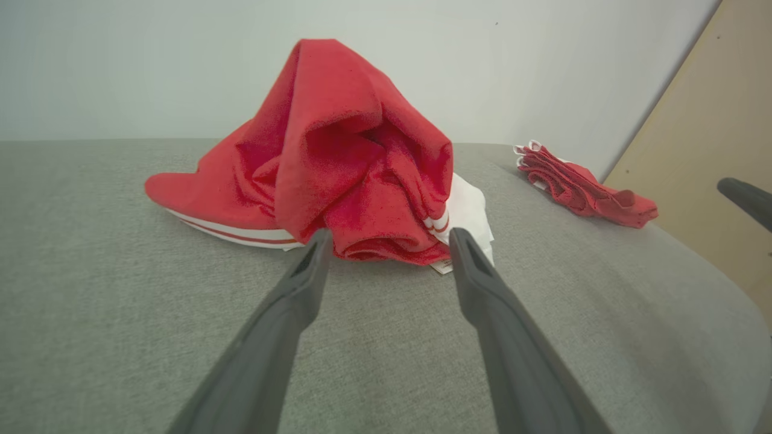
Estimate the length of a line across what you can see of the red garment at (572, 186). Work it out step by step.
True size ≈ 17.8 cm
Opposite edges: (522, 161), (645, 223)
Size in the image = √((645 - 522)² + (223 - 161)²) = 138 px
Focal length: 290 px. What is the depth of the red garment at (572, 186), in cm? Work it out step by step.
Depth = focal length × true size / size in the image = 290 × 17.8 / 138 = 37.4 cm
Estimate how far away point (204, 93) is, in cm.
43.2
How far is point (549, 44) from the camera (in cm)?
67.8
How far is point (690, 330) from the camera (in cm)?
24.7
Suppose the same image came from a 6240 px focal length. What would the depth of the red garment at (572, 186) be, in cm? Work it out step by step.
Depth = focal length × true size / size in the image = 6240 × 17.8 / 138 = 804.9 cm
